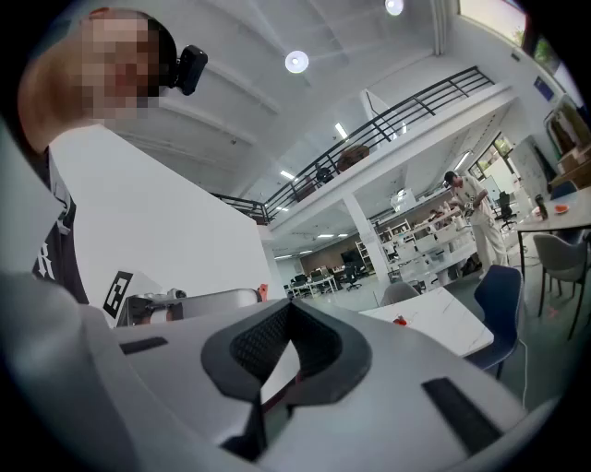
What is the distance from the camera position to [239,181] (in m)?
5.28

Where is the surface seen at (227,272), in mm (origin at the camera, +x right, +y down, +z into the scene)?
(-607, 357, 1166)

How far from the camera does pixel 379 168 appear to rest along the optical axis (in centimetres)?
230.6

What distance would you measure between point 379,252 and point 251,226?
2184 millimetres

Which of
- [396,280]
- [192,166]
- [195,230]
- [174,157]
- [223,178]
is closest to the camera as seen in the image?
[195,230]

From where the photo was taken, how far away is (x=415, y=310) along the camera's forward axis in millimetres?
648

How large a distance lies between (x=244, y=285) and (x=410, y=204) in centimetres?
287.6

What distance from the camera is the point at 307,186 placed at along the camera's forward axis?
3801mm

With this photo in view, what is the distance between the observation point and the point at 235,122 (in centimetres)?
337.5

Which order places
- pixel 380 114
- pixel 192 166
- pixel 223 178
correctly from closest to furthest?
1. pixel 380 114
2. pixel 192 166
3. pixel 223 178

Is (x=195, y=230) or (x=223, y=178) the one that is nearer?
(x=195, y=230)

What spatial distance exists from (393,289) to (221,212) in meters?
1.94

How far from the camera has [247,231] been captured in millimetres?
1619

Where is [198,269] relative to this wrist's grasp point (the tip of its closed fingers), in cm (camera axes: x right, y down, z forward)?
(-77.0, 24.2, 86.6)

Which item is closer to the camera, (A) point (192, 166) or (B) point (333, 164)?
(B) point (333, 164)

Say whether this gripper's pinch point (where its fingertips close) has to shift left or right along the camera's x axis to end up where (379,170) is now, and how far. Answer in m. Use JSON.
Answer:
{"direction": "right", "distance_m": 1.626}

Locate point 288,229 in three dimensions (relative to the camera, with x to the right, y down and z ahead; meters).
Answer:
(-0.165, -0.107, 3.682)

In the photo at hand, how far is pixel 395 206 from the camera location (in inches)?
94.36

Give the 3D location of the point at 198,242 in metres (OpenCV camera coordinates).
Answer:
(-0.841, 0.086, 1.073)

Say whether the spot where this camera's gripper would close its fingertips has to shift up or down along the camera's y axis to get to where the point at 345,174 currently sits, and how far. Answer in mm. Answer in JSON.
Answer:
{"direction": "up", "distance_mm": 1253}

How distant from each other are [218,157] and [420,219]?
8785 millimetres

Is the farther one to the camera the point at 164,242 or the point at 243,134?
the point at 243,134

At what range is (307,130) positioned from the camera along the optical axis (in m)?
3.83

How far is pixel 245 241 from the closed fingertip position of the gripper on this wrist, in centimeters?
150.5

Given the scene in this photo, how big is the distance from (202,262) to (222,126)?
171.79 inches

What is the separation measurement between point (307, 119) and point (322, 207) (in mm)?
3019

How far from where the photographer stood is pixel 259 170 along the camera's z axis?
4799mm
